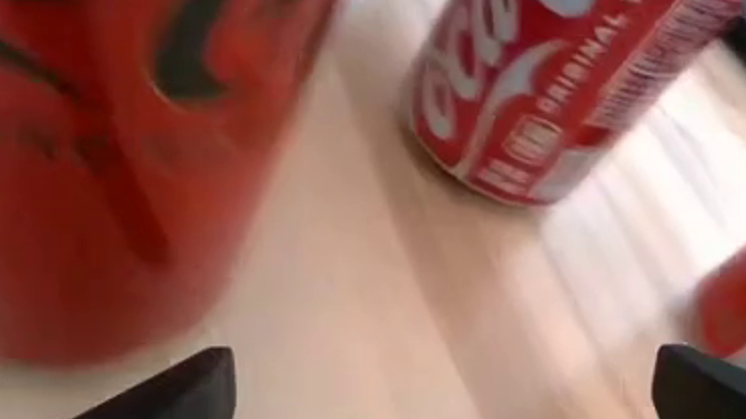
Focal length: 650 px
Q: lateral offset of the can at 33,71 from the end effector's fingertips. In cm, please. 5.0 centimeters left
